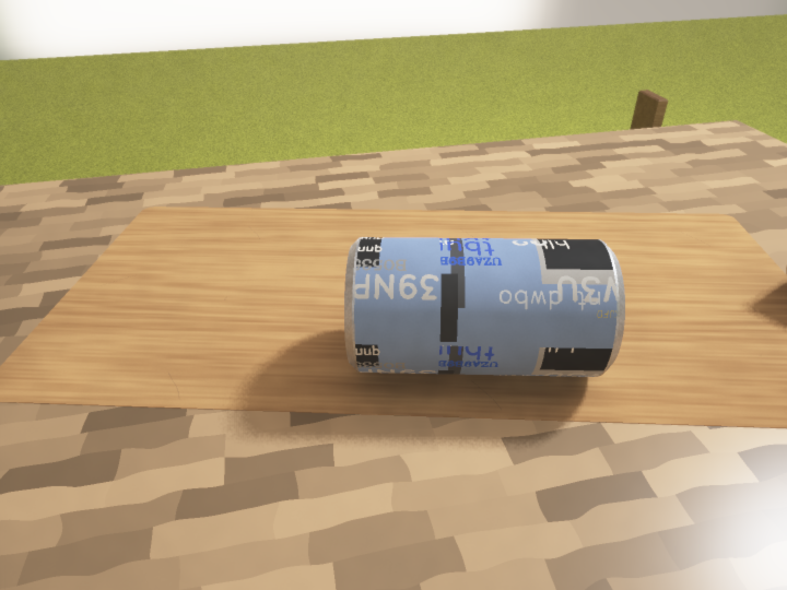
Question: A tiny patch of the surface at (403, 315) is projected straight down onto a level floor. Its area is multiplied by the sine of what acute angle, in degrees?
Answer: 29

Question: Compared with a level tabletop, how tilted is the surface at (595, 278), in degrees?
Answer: 30

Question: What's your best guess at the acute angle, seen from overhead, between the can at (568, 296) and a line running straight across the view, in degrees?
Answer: 3

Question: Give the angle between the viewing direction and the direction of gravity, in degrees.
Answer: 54

